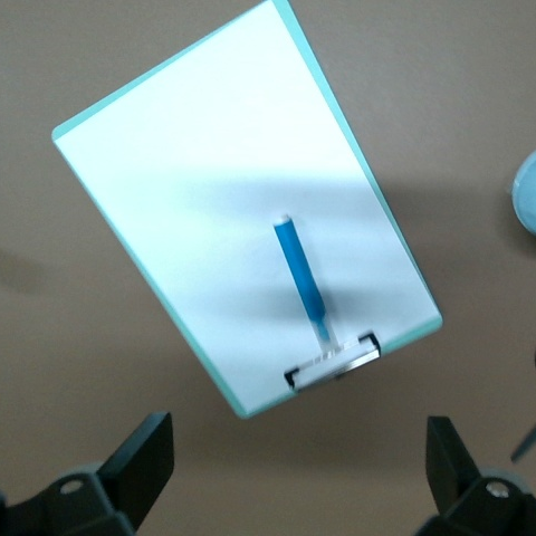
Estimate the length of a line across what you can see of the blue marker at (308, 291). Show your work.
True size ≈ 13.1 cm
Edges: (281, 220), (331, 350)
Size in the image = √((331 − 281)² + (350 − 220)²) = 139 px
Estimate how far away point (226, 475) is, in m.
0.452
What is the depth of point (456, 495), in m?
0.115
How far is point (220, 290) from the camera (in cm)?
39.4
